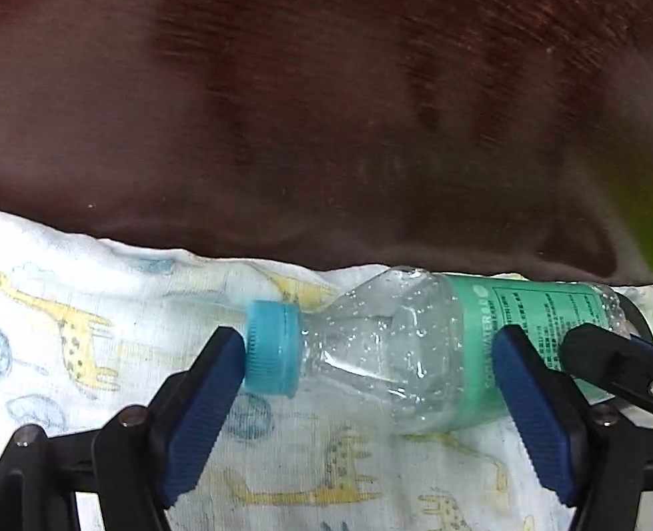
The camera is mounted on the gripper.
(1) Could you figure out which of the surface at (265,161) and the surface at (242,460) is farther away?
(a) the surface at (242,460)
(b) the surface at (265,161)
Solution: a
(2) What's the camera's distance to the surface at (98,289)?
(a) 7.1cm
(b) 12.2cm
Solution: b
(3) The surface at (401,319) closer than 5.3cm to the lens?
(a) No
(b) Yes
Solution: a
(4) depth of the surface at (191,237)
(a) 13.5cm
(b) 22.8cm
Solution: a
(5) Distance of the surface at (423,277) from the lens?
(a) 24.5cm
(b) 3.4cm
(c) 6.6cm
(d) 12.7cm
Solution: d
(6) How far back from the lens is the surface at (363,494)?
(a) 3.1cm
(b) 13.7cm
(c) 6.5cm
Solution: b
